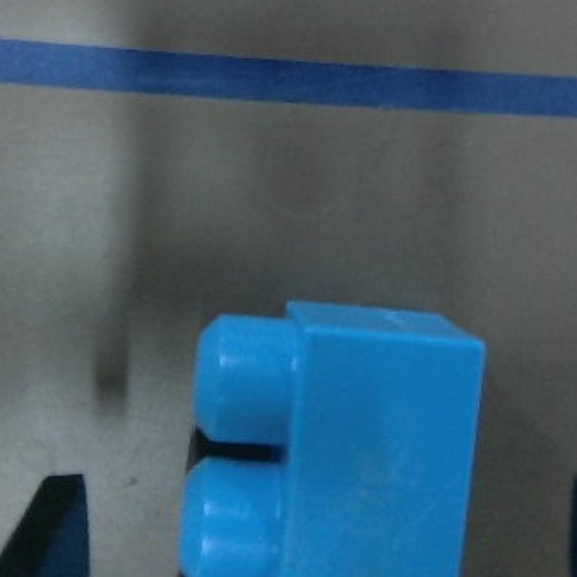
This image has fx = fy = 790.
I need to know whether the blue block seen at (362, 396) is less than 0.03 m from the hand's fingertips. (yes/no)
yes
